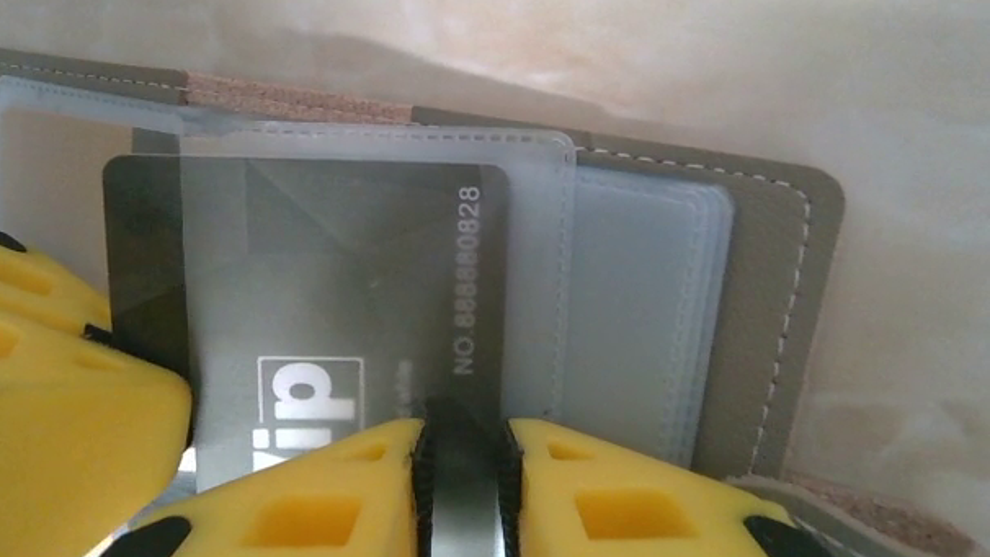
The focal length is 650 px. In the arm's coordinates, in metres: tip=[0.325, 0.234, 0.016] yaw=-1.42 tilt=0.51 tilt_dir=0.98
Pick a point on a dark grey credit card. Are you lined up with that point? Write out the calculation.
Dark grey credit card: pixel (337, 263)
Going straight down, the gripper lands at: (471, 449)
Error right in the image ≈ -0.017 m
Error up in the image ≈ 0.028 m
Image right, in the arm's axes = (cos(yaw), sin(yaw)) = (cos(-1.42), sin(-1.42)) = (0.150, -0.989)
Image up, in the arm's axes = (-sin(yaw), cos(yaw)) = (0.989, 0.150)
Move = error right × image right + error up × image up = -0.017 × (0.150, -0.989) + 0.028 × (0.989, 0.150) = (0.025, 0.021) m
Goal = tip + move = (0.325, 0.234) + (0.025, 0.021) = (0.350, 0.255) m
Length of the move = √(0.025² + 0.021²) = 0.033 m
Lined up (within 0.02 m)? 0.033 ≥ 0.02, so no
